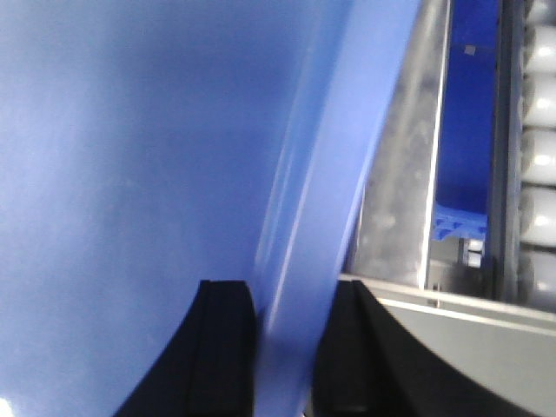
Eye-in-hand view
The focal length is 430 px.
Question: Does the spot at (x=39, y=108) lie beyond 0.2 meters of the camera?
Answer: no

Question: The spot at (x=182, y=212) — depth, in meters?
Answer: About 0.172 meters.

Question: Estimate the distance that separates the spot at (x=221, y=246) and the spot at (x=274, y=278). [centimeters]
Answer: Just about 7.2 centimeters.

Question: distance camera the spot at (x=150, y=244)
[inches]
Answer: The spot at (x=150, y=244) sits about 6.7 inches away.

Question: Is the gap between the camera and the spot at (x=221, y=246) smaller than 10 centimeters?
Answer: no

